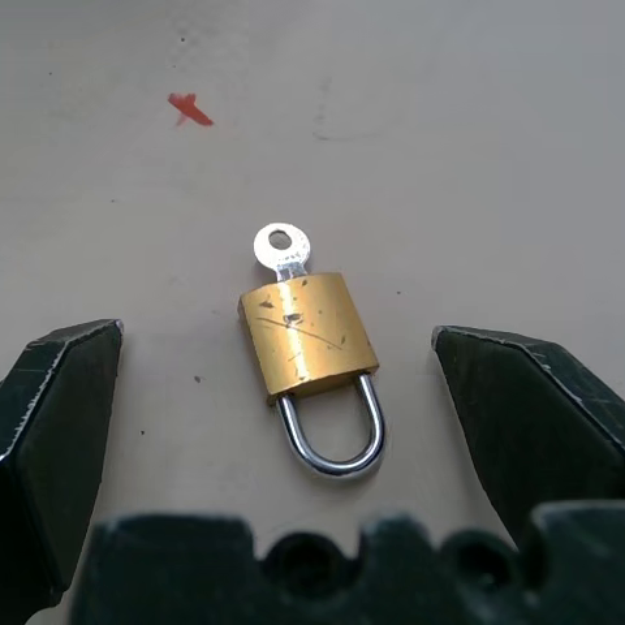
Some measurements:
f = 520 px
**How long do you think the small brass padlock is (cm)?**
5.5 cm

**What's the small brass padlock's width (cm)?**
2.2 cm

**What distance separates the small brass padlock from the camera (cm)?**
10.0 cm

